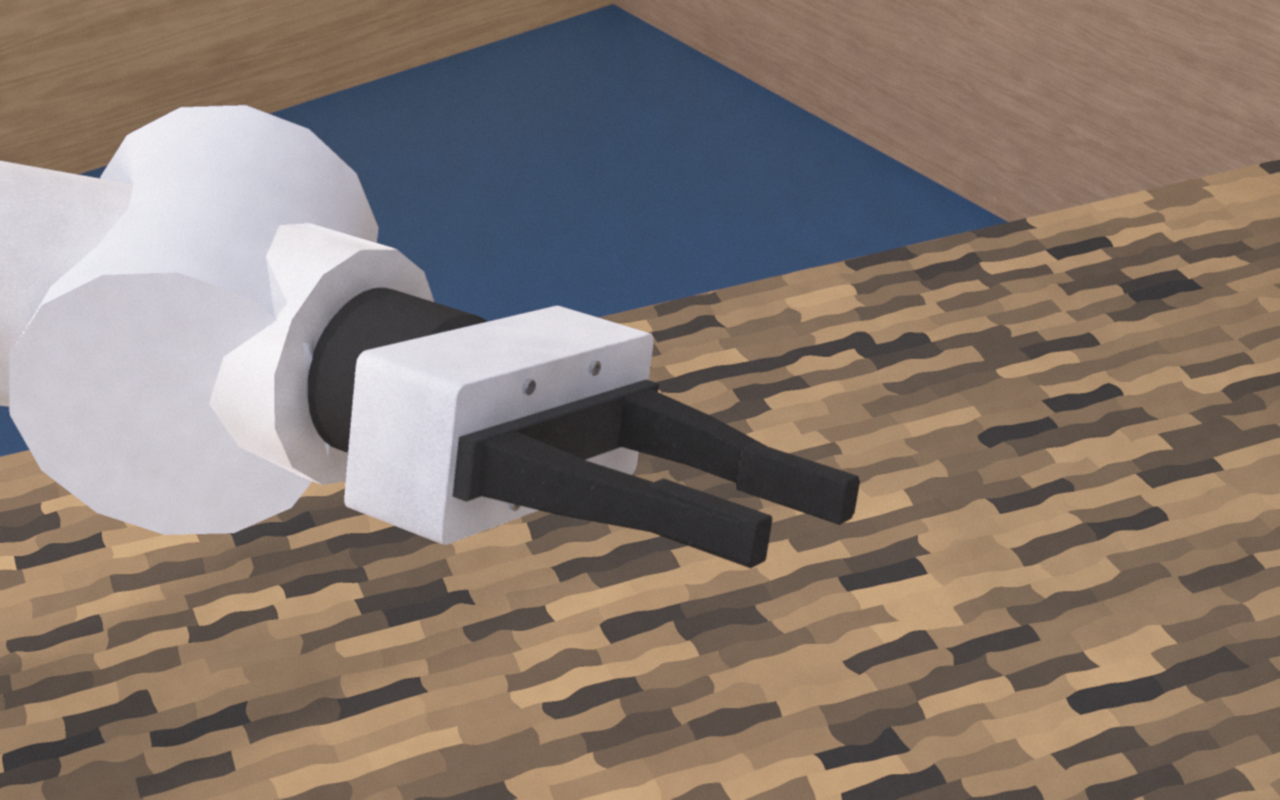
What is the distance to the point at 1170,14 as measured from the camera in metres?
2.50

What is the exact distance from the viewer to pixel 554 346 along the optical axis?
23.30 inches

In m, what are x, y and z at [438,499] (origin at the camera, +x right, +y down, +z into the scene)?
(-0.058, 0.028, 0.552)

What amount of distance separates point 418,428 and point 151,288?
0.341 feet

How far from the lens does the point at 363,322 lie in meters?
0.60

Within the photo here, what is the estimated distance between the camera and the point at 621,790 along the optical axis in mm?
787

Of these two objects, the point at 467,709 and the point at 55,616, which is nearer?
the point at 467,709

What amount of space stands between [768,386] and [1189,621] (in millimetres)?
261

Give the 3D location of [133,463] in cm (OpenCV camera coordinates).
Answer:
(-16.5, 2.1, 63.0)

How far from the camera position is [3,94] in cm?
300.5

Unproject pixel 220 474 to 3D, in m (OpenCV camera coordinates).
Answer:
(-0.137, 0.024, 0.632)

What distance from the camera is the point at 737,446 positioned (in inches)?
22.92

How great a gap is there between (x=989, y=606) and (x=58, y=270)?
0.45 metres

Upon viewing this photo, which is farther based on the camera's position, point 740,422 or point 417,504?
point 740,422

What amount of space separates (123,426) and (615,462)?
159mm

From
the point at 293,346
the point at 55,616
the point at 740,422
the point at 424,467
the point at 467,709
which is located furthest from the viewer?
the point at 740,422

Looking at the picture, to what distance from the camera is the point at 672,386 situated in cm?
102.2

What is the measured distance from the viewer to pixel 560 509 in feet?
1.77

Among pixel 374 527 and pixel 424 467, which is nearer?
pixel 424 467

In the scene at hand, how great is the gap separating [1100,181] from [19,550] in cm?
205.9

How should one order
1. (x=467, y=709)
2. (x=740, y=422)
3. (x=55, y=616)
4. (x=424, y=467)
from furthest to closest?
(x=740, y=422)
(x=55, y=616)
(x=467, y=709)
(x=424, y=467)

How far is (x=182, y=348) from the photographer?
0.60 m
